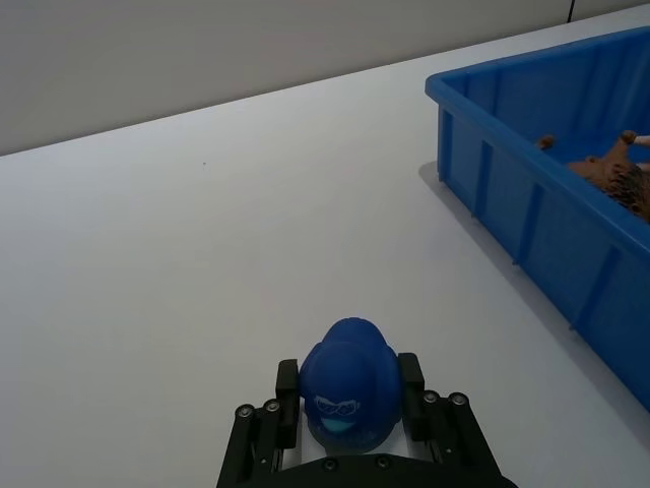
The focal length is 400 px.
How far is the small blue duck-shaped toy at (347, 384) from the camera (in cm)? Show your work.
Physical size ≈ 3.9 cm
Opposite edges: (300, 384), (400, 384)
Size in pixels = 400 - 300 = 100 px
Distance = focal length · physical size / size in pixels = 400 · 3.9 / 100 = 15.6 cm
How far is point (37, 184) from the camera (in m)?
0.334
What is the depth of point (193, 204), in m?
0.292
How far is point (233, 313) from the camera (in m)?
0.219
